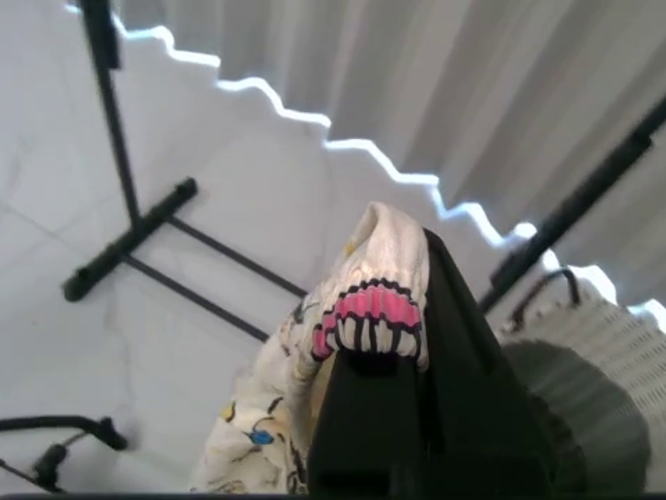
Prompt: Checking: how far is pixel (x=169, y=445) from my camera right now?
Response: approx. 85.6 centimeters

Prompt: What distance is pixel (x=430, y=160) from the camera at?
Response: approx. 121.1 centimeters

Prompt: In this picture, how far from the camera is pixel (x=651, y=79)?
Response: approx. 82.6 centimeters

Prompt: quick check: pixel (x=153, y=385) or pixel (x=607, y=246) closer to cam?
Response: pixel (x=153, y=385)

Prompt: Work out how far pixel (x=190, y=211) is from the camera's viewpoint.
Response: approx. 115.7 centimeters

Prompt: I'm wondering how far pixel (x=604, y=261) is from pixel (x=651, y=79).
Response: approx. 50.2 centimeters

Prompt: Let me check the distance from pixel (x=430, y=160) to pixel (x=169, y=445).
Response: approx. 90.5 centimeters

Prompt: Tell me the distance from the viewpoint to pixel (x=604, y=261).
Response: approx. 115.5 centimeters

